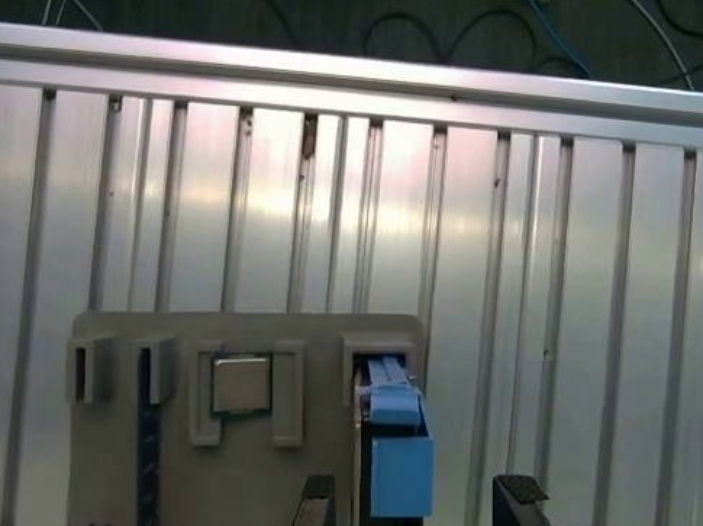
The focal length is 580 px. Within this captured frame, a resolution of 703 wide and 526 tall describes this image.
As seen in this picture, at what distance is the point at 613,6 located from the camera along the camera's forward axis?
47.55 inches

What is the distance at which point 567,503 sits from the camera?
13.52 inches

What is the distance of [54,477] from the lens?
348mm

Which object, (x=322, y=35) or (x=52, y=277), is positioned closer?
(x=52, y=277)

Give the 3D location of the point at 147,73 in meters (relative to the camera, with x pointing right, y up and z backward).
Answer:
(-0.125, 0.116, -0.359)

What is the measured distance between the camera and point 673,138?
0.352m

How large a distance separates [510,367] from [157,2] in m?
1.183

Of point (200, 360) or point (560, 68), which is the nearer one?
point (200, 360)

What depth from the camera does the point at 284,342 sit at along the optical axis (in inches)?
13.17

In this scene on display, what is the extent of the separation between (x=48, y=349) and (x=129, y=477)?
9.1cm

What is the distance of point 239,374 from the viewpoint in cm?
33.2

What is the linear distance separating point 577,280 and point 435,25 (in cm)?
100.1

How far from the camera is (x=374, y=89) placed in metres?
0.362

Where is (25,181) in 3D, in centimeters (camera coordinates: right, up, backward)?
(-19.7, 4.9, -35.7)

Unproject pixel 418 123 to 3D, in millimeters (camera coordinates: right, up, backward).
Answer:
(42, 86, -356)

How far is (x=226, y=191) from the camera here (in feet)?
1.162

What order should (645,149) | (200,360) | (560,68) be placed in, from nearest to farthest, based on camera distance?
(200,360) < (645,149) < (560,68)

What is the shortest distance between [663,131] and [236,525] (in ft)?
1.166

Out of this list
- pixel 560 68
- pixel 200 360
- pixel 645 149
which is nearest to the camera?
pixel 200 360

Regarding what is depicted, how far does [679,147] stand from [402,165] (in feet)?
0.578

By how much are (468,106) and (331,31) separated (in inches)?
37.41

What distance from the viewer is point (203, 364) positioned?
0.332 meters
